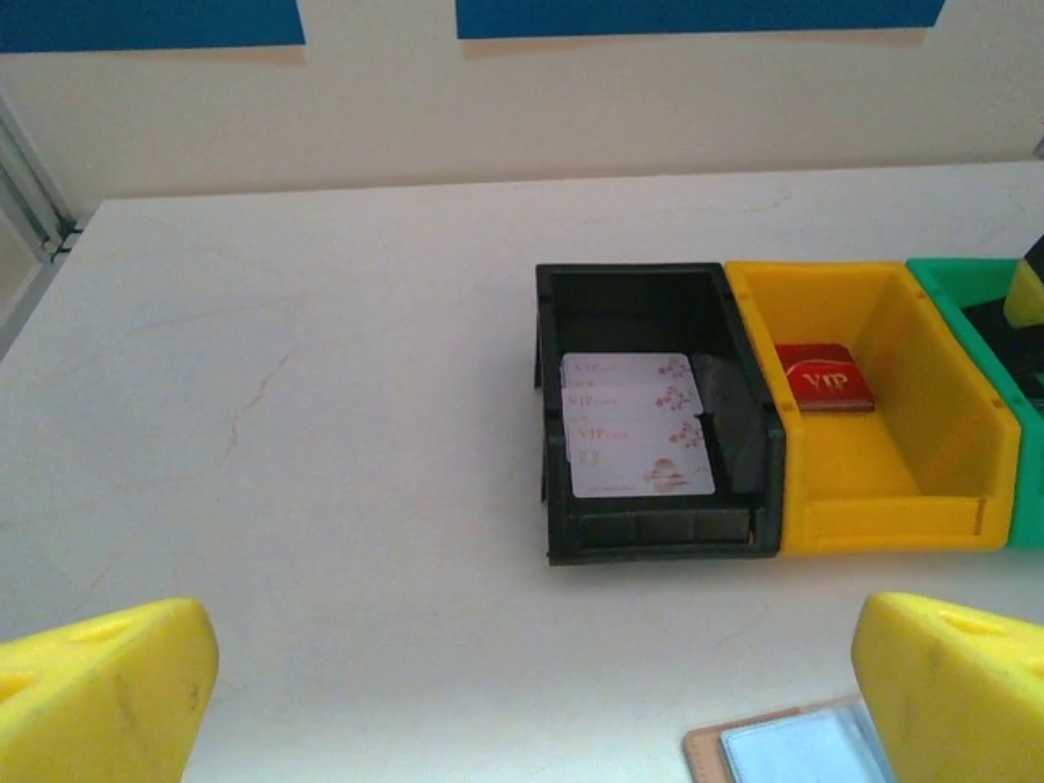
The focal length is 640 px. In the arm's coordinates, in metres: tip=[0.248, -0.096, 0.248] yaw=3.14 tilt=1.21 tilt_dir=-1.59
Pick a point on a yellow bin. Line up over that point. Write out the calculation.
Yellow bin: pixel (963, 473)
Going straight down, the gripper lands: below the picture
Error right in the picture ~ 0.240 m
Error up in the picture ~ 0.162 m
Picture right, in the arm's axes = (cos(yaw), sin(yaw)) = (cos(3.14), sin(3.14)) = (-1.000, 0.002)
Picture up, in the arm's axes = (-sin(yaw), cos(yaw)) = (-0.002, -1.000)
Move = error right * picture right + error up * picture up = 0.240 * (-1.000, 0.002) + 0.162 * (-0.002, -1.000) = (-0.240, -0.162) m
New position = tip + move = (0.248, -0.096) + (-0.240, -0.162) = (0.008, -0.258) m
Length of the move = sqrt((-0.240)**2 + (-0.162)**2) = 0.290 m
Lined up before the move (within 0.02 m)? 0.290 >= 0.02, so no
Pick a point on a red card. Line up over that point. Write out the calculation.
Red card: pixel (824, 377)
Going straight down, the gripper lands: below the picture
Error right in the picture ~ 0.206 m
Error up in the picture ~ 0.260 m
Picture right, in the arm's axes = (cos(yaw), sin(yaw)) = (cos(3.14), sin(3.14)) = (-1.000, 0.002)
Picture up, in the arm's axes = (-sin(yaw), cos(yaw)) = (-0.002, -1.000)
Move = error right * picture right + error up * picture up = 0.206 * (-1.000, 0.002) + 0.260 * (-0.002, -1.000) = (-0.207, -0.260) m
New position = tip + move = (0.248, -0.096) + (-0.207, -0.260) = (0.041, -0.356) m
Length of the move = sqrt((-0.207)**2 + (-0.260)**2) = 0.332 m
Lined up before the move (within 0.02 m)? 0.332 >= 0.02, so no
